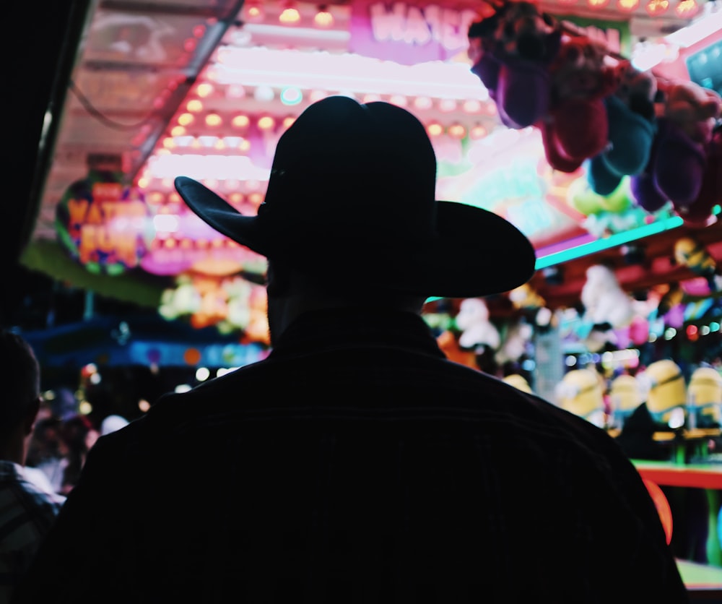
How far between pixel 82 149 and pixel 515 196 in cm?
432

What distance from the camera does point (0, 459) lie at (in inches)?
89.0

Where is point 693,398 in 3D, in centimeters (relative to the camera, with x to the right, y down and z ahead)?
(240, 70, 626)

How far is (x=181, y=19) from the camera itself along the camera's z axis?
510 centimetres

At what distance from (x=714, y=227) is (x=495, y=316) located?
330cm

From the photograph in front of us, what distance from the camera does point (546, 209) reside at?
19.7ft

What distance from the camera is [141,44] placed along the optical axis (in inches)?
217

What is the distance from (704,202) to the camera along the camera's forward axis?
13.7 ft

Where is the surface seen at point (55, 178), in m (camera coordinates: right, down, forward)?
(-3.36, -1.35, 9.54)

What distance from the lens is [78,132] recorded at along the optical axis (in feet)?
25.4

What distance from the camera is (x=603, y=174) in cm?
412

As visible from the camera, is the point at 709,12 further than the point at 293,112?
No

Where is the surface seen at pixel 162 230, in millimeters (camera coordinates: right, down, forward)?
(-2348, -848, 10234)

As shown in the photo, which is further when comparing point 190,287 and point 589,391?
point 190,287

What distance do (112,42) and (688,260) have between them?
3935mm

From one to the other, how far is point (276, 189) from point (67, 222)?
6.23m

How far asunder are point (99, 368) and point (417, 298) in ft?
54.1

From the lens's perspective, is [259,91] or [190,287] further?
[190,287]

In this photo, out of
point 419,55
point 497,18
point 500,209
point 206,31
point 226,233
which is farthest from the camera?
point 500,209

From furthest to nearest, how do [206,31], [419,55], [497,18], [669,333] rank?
[669,333] > [206,31] > [419,55] > [497,18]

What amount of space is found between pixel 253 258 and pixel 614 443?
9.61m

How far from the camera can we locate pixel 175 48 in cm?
553

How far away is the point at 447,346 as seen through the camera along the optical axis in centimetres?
895
